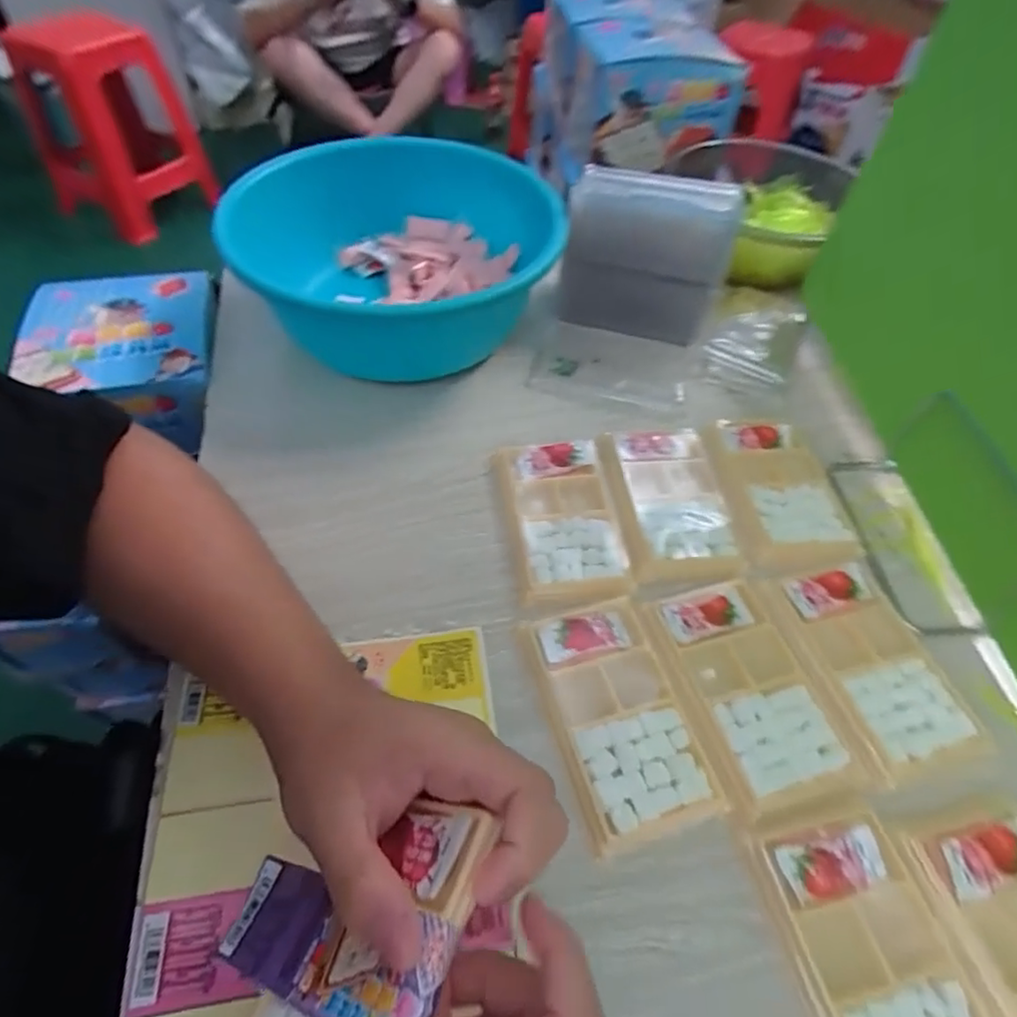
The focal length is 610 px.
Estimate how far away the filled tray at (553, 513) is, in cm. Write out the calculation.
Edges: (540, 444), (580, 602)
Real span ≈ 11.8 cm
Span in the image = √((580 - 540)² + (602 - 444)²) = 163 px
Depth = focal length × real span / span in the image = 610 × 11.8 / 163 = 44.2 cm
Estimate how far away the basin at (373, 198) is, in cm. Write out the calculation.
Edges: (212, 233), (568, 233)
Real span ≈ 31.8 cm
Span in the image = 568 - 212 = 356 px
Depth = focal length × real span / span in the image = 610 × 31.8 / 356 = 54.5 cm
